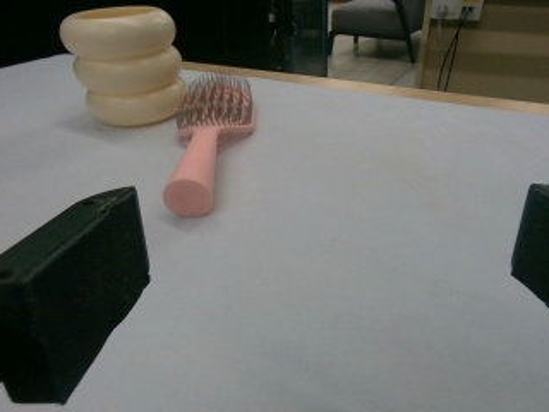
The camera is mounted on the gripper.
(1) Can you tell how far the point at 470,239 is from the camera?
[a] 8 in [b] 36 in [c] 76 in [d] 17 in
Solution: a
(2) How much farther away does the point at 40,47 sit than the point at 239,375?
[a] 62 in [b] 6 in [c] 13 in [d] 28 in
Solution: d
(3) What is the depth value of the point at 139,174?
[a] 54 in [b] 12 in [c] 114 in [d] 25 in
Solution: b
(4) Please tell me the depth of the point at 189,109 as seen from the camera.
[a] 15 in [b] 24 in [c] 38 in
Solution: a
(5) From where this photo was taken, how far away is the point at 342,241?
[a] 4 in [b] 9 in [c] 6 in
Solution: b
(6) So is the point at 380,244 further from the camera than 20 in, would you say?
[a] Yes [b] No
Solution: b
